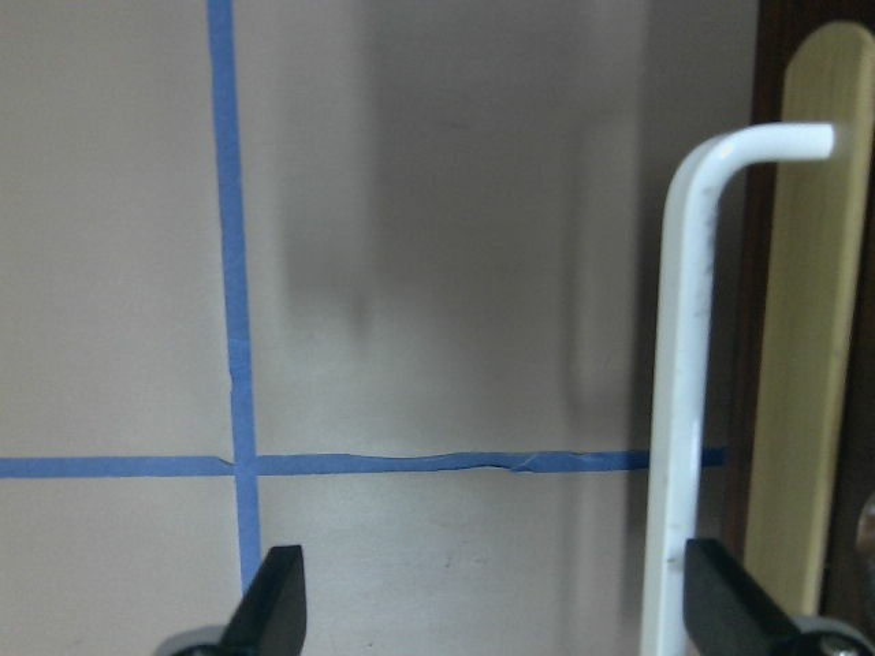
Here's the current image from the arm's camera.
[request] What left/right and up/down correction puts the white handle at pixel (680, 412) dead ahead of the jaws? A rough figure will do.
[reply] Right 53 mm and up 33 mm
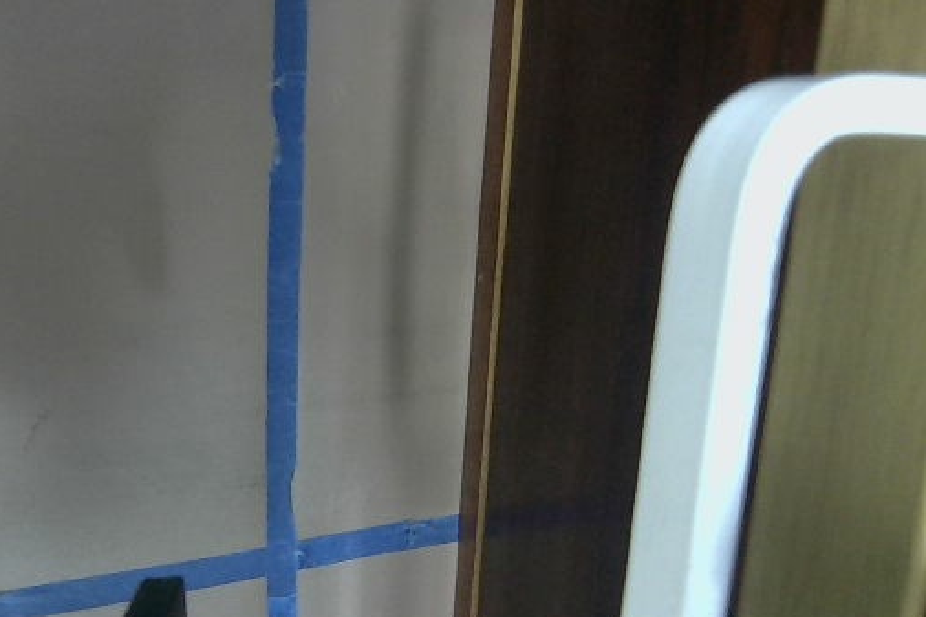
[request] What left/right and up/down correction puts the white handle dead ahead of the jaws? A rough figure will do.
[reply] Right 43 mm and up 44 mm
